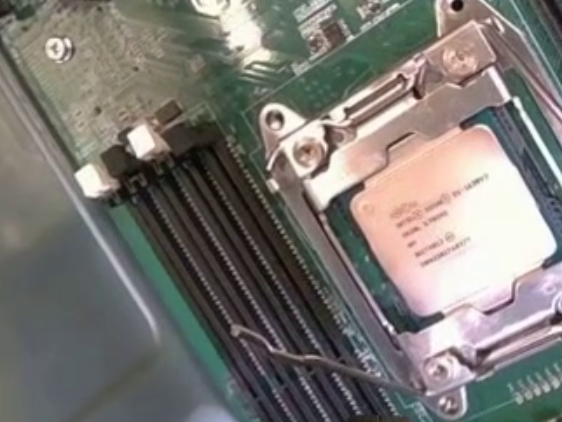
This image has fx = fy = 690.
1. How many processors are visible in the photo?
One
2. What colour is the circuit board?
Green
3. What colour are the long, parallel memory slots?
Black
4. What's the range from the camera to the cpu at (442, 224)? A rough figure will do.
approx. 176 millimeters
